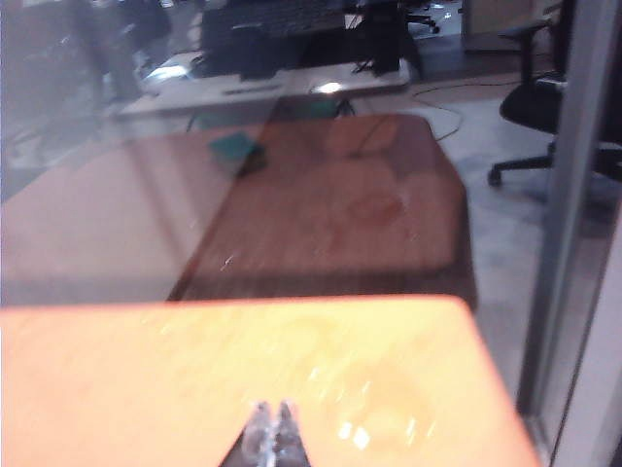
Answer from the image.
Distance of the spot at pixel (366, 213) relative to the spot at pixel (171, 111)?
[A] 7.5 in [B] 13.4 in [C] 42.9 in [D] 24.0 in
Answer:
D
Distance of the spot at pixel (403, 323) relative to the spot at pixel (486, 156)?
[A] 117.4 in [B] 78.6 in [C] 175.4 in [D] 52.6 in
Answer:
B
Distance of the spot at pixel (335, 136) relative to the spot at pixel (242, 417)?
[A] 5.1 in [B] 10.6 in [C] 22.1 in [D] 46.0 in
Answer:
C
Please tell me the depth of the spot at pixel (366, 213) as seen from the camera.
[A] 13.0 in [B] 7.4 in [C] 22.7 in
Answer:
C
